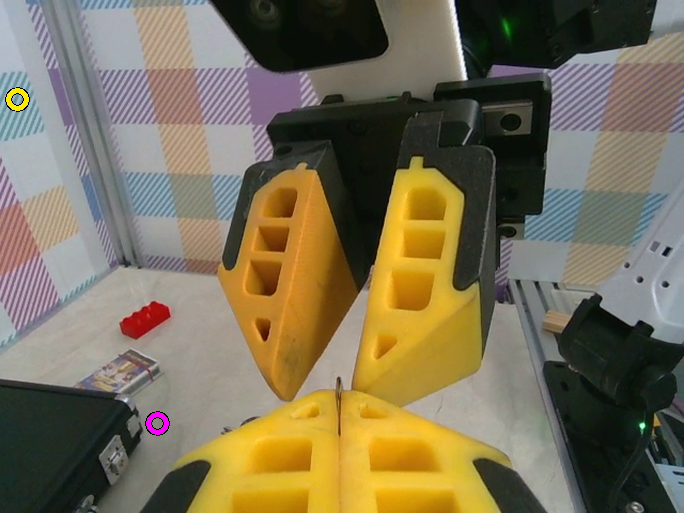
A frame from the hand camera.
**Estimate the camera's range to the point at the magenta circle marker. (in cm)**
46.0 cm

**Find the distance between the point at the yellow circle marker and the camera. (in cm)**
61.8 cm

